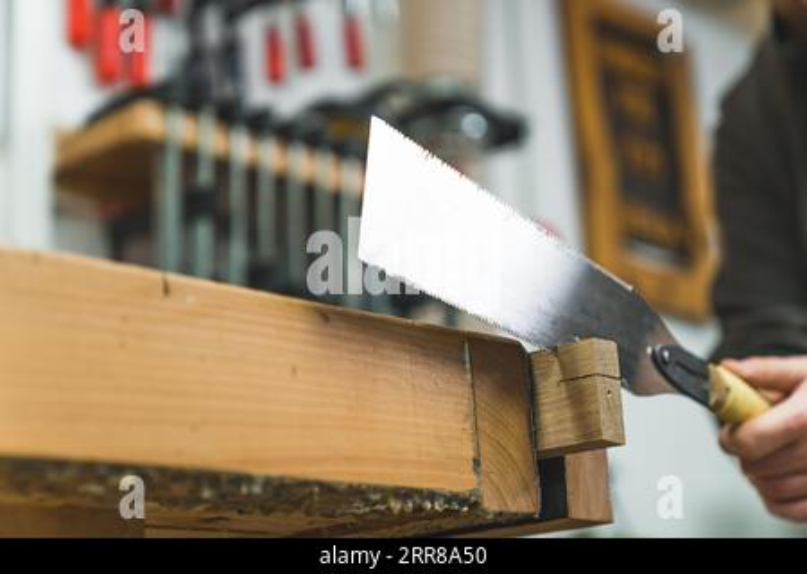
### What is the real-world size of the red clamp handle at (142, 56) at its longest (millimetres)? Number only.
108

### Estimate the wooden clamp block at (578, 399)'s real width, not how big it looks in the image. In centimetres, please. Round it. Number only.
6

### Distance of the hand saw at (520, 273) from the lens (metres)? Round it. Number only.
1.32

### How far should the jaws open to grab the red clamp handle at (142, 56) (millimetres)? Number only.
29

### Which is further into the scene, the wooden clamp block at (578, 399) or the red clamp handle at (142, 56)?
red clamp handle

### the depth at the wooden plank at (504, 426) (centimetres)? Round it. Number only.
133

